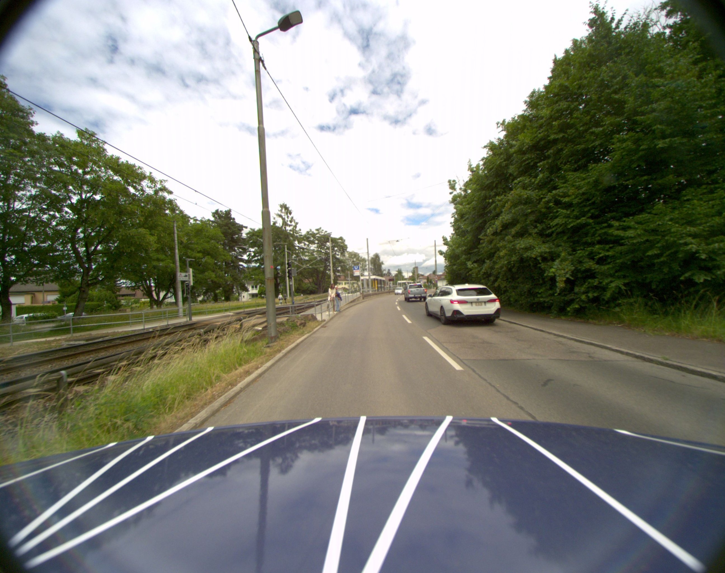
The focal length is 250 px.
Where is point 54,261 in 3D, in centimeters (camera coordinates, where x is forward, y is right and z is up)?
(1546, -1879, 171)

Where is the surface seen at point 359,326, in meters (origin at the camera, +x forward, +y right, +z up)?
(10.80, -0.20, -1.57)

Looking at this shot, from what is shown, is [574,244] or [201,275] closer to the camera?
[574,244]

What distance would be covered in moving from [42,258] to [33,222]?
2.52m

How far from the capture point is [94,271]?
21.1m

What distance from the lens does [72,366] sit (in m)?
7.49

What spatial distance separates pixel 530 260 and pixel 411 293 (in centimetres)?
1435

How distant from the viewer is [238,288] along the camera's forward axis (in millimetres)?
44105

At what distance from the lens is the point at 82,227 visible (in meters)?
16.3

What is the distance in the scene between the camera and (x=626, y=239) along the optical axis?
6829mm

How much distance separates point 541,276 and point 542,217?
2.28 m

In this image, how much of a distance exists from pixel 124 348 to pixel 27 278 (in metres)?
12.7

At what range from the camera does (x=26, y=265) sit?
14.8 m

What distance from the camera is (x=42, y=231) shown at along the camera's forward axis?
16208mm

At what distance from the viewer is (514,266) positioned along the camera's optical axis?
34.3 ft

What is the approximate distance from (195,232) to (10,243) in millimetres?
16215

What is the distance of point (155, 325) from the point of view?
54.4 feet

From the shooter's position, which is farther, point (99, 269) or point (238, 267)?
point (238, 267)

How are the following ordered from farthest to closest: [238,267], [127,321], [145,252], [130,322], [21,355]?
[238,267] → [145,252] → [127,321] → [130,322] → [21,355]

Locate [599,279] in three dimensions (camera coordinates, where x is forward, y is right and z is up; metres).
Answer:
(7.81, 7.23, 0.31)

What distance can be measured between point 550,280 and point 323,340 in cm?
839

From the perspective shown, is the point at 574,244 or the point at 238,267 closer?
the point at 574,244

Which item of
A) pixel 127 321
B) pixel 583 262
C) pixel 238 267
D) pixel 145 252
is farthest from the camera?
pixel 238 267
